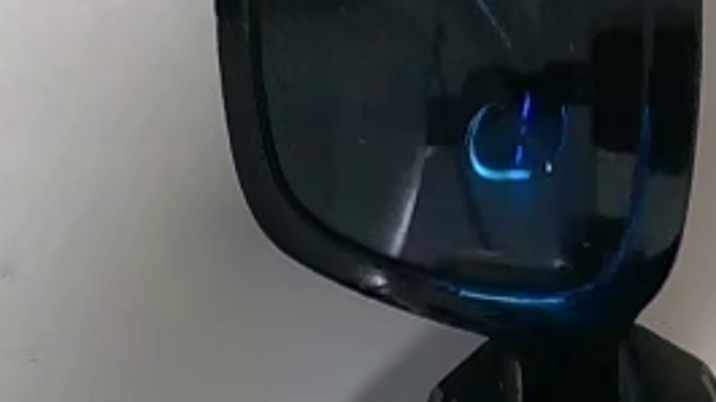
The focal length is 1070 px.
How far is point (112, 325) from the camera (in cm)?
13.1
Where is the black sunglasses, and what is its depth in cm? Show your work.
Pixel: (457, 76)
Endpoints: (221, 35), (700, 3)
Size in the image = sqrt((700 - 221)^2 + (35 - 3)^2) = 480 px
True size: about 5.4 cm
Distance = focal length * true size / size in the image = 1070 * 5.4 / 480 = 12.0 cm
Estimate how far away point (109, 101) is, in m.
0.128
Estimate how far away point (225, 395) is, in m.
0.135
